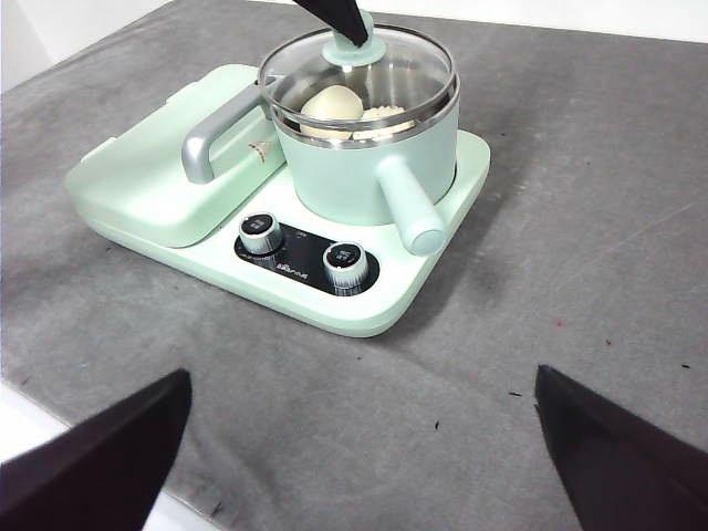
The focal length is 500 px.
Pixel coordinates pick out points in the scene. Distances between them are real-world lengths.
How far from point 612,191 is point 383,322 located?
0.940ft

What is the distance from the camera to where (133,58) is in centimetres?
85.5

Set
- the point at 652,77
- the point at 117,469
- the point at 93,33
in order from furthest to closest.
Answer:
the point at 93,33 > the point at 652,77 > the point at 117,469

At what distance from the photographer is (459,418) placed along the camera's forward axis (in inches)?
14.00

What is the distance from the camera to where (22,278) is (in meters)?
0.51

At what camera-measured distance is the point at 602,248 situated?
448mm

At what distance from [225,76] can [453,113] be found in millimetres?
307

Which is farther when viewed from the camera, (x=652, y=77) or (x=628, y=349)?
(x=652, y=77)

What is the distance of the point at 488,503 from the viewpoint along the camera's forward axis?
315 mm

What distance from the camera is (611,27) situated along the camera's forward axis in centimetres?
71.3

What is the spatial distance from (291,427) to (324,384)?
4.0 centimetres

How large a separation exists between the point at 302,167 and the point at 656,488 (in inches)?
14.14

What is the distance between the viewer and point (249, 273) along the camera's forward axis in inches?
15.79

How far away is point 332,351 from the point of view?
0.41 m

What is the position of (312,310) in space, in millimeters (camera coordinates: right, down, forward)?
(-38, 35, 373)

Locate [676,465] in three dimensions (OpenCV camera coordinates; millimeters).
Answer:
(49, 31, 78)

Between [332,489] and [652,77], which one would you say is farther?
[652,77]

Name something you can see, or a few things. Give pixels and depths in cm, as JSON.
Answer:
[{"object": "grey table", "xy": [597, 188], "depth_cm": 50.1}]
